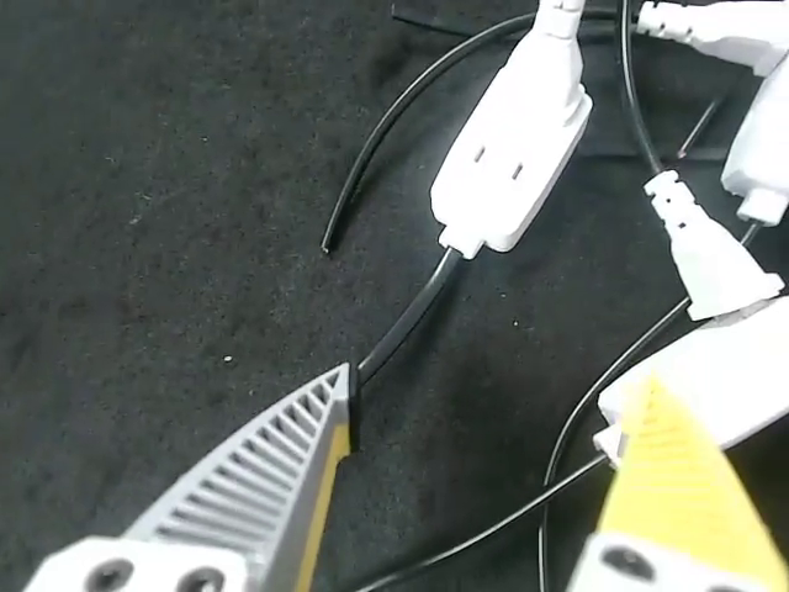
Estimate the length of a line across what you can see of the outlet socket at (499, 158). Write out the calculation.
Real size ~ 3.1 cm
Edge pixels: (458, 135), (551, 188)
Size in the image = sqrt((551 - 458)**2 + (188 - 135)**2) = 107 px
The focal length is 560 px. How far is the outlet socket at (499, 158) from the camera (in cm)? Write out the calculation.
Distance from the camera = focal length * real size / size in the image = 560 * 3.1 / 107 = 16.2 cm
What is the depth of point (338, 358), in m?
0.174
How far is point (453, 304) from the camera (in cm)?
17.3
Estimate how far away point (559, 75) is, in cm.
15.1
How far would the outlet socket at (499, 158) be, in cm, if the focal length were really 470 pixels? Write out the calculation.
Distance from the camera = focal length * real size / size in the image = 470 * 3.1 / 107 = 13.6 cm
